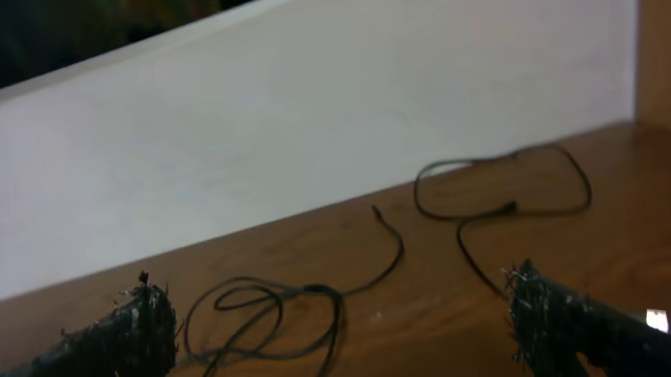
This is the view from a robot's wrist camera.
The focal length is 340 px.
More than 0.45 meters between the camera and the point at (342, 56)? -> yes
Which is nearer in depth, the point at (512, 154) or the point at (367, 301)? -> the point at (367, 301)
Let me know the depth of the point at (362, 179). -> 0.650 meters
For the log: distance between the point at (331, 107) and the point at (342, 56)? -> 0.086 meters
